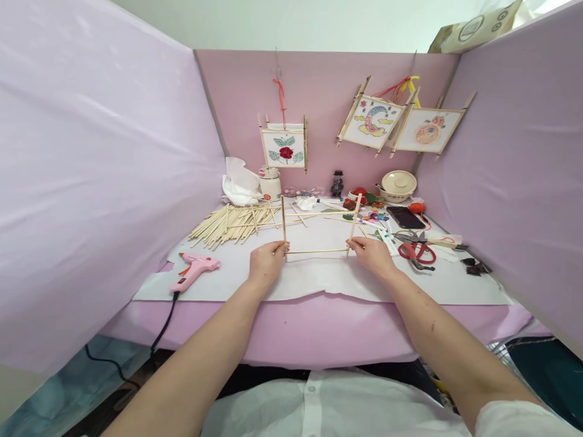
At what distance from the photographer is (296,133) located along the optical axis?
0.597m

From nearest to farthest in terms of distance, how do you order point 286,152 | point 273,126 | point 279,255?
1. point 279,255
2. point 286,152
3. point 273,126

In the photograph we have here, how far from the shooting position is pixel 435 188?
62.6cm

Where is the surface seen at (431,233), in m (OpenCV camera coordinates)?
(0.433, 0.062, 0.556)

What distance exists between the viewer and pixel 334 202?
2.607 feet

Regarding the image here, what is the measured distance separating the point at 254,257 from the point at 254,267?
24mm

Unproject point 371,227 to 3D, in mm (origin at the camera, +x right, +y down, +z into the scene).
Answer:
(264, 37, 612)

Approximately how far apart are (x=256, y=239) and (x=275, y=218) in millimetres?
138

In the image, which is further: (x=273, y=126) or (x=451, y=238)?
(x=273, y=126)

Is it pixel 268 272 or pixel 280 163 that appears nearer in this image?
pixel 268 272

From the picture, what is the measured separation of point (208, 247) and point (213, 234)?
6.2 cm

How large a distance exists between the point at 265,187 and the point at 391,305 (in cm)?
67.6

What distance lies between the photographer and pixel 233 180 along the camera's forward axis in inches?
32.61

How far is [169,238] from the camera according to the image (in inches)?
21.48

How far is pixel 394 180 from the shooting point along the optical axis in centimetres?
73.9

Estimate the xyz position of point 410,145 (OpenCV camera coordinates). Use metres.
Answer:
(0.374, -0.305, 0.575)

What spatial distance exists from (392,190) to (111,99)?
814mm

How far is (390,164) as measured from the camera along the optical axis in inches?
29.91

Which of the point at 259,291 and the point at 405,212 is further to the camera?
the point at 405,212

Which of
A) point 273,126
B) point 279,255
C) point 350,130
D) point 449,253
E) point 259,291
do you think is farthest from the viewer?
point 273,126

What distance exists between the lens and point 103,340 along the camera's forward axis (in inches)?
22.36

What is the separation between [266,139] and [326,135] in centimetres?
25.5

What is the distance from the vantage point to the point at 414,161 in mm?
744
